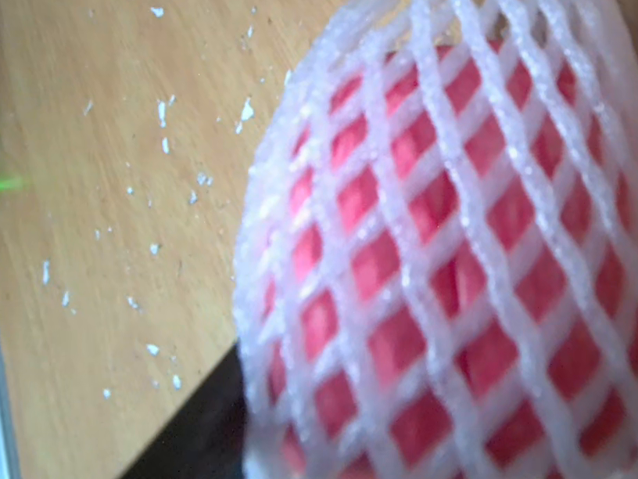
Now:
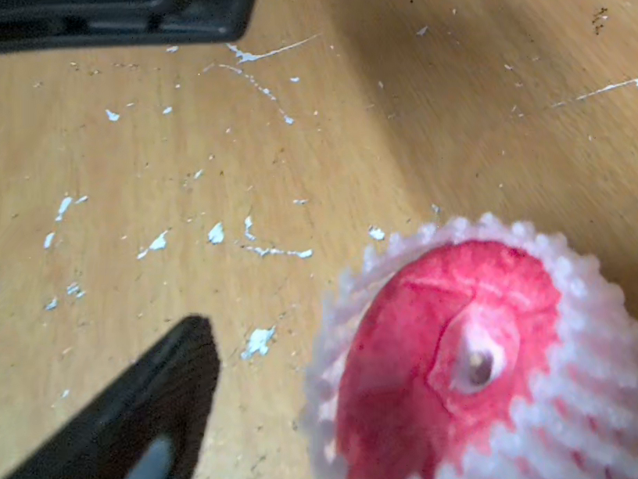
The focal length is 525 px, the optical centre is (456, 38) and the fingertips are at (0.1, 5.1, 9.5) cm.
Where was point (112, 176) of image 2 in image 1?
[183, 68]
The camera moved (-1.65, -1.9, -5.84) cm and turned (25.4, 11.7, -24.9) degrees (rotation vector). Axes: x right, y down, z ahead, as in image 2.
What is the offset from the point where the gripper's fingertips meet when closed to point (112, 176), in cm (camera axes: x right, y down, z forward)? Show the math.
Same point in image 1: (183, 68)
Lens distortion: small
Corrected for the turn = (183, 68) rotated by (-25.4, -11.7, 24.9) degrees = (-41, 157)
Shift in x = -41 − 112 = -153 px
Pixels from centre = -41 − 456 = -497 px
Depth = (focal length × move right − pixels from centre × move ahead) / shift = (525 × (-1.65) − (-497) × (-5.84)) / (-153) = (-866.25 − 2902.48) / (-153) = -3768.73 / (-153) = 24.6 cm
Right of the camera ≈ -16.2 cm
Down from the camera ≈ 6.0 cm
From the fingertips = (right, down, depth) − fingertips = (-16.2, 6.0, 24.6) − (0.1, 5.1, 9.5) = (-16.3, 0.9, 15.1) cm
Is that point where the fingertips would close? no
